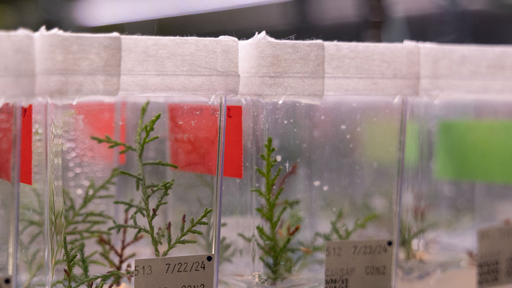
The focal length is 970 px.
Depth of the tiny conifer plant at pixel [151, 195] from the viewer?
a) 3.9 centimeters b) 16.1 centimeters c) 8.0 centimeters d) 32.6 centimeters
d)

